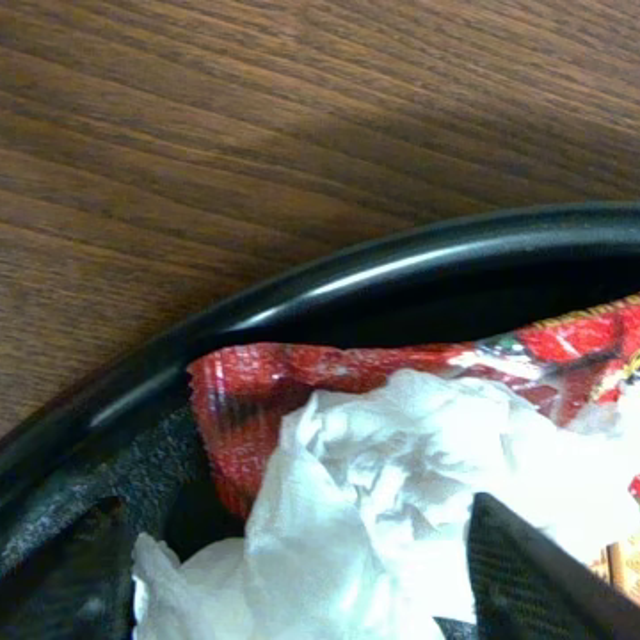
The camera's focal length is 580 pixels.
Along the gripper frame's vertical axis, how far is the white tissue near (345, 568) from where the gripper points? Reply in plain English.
In the tool frame, the up-or-down offset from the tool line to the white tissue near (345, 568) is 0.004 meters down.
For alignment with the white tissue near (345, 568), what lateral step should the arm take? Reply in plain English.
The left-right offset of the white tissue near (345, 568) with respect to the end effector is 0.008 meters right.
